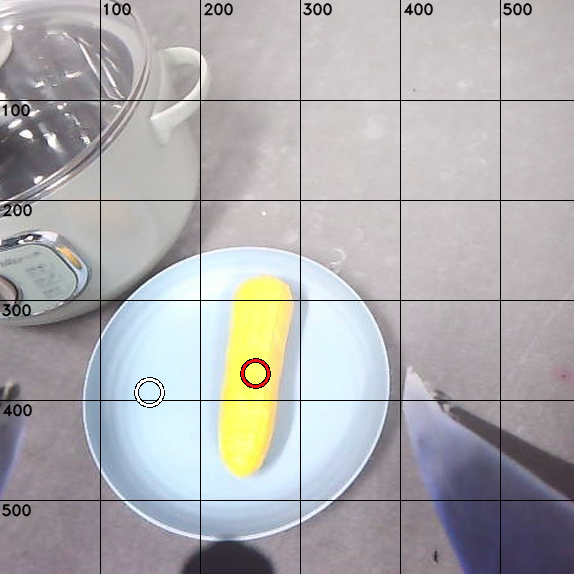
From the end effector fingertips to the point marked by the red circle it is 210 mm.
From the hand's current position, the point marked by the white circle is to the left.
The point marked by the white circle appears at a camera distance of 382 mm.
